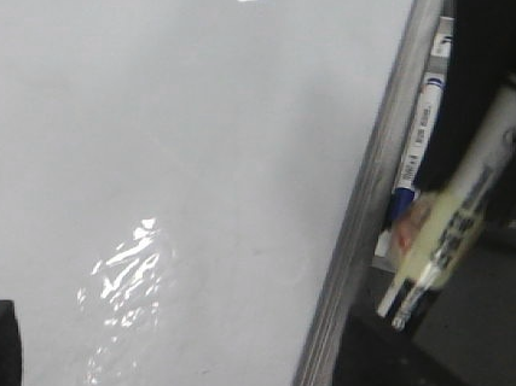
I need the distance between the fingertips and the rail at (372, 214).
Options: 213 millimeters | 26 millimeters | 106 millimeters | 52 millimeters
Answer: 213 millimeters
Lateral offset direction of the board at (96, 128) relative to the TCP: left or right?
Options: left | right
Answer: left
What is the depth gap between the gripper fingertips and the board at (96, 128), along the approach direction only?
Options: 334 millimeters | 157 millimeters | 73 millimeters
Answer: 157 millimeters
